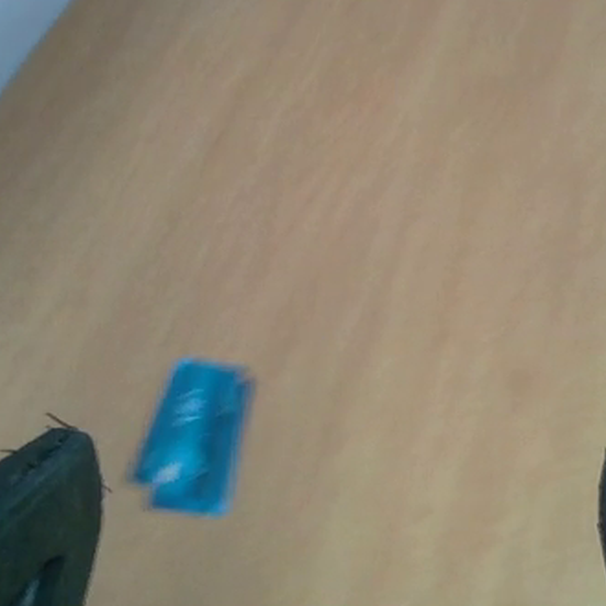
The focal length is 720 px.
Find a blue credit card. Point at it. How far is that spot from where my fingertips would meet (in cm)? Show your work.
Where the fingertips would meet: at (349, 471), depth ≈ 9.5 cm
Blue credit card: at (190, 452), depth ≈ 44.1 cm
Forward = object depth - fingertip depth = 44.1 - 9.5 = 34.6 cm
Right of the fingertips ≈ -9.6 cm
Down from the fingertips ≈ 11.1 cm
Distance = sqrt(forward^2 + right^2 + down^2) = sqrt(34.6^2 + (-9.6)^2 + 11.1^2) = 37.6 cm
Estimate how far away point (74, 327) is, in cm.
51.4
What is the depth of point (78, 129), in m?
0.63
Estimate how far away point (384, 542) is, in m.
0.39
